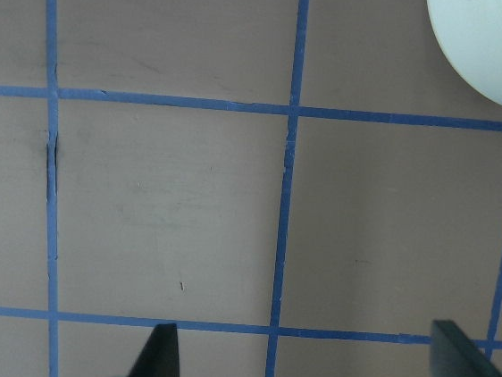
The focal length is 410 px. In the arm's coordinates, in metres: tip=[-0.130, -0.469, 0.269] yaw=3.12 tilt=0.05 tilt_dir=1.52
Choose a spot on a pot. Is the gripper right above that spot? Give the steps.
Pot: at (489, 12)
Going straight down, the gripper lands at: (281, 198)
Offset right in the picture ≈ 0.147 m
Offset up in the picture ≈ 0.155 m
Picture right, in the arm's axes = (cos(yaw), sin(yaw)) = (cos(3.12), sin(3.12)) = (-1.000, 0.022)
Picture up, in the arm's axes = (-sin(yaw), cos(yaw)) = (-0.022, -1.000)
Move = offset right × picture right + offset up × picture up = 0.147 × (-1.000, 0.022) + 0.155 × (-0.022, -1.000) = (-0.150, -0.152) m
Goal = tip + move = (-0.130, -0.469) + (-0.150, -0.152) = (-0.280, -0.621) m
Distance to move = √((-0.150)² + (-0.152)²) = 0.214 m
Lined up (within 0.02 m)? 0.214 ≥ 0.02, so no
